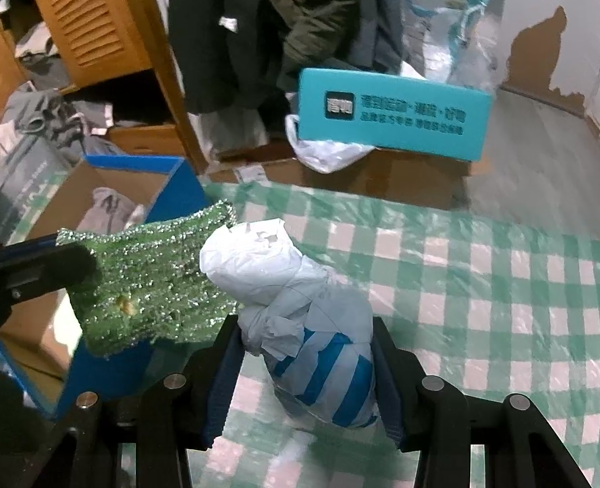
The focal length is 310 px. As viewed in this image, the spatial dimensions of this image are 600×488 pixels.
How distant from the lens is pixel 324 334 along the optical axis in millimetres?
92

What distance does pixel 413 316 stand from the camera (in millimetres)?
309

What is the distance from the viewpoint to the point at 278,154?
2.567 ft

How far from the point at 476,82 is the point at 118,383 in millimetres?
693

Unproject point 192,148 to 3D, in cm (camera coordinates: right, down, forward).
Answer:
(-34.3, -30.8, 90.7)

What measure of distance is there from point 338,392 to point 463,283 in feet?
0.95

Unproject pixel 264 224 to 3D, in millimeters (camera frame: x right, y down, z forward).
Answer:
(-14, -7, 117)

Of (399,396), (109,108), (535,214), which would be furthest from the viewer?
(109,108)

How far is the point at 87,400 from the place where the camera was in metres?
0.06

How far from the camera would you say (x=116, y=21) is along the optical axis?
514 mm

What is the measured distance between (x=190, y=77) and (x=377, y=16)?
393 mm

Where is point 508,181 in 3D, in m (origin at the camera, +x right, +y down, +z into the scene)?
(0.707, -0.216, 0.851)

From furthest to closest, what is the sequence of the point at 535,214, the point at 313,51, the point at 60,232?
1. the point at 535,214
2. the point at 313,51
3. the point at 60,232

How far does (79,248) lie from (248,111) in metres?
0.82

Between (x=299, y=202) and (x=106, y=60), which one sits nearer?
(x=299, y=202)

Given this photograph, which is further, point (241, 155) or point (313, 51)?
point (241, 155)

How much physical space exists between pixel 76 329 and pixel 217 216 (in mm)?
323

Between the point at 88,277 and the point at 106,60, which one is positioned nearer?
the point at 88,277

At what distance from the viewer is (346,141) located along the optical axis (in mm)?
523

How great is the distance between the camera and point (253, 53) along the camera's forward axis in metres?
0.51

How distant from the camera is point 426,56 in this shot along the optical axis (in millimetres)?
432

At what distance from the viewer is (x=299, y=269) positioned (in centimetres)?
10.5

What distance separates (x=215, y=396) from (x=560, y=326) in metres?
0.39
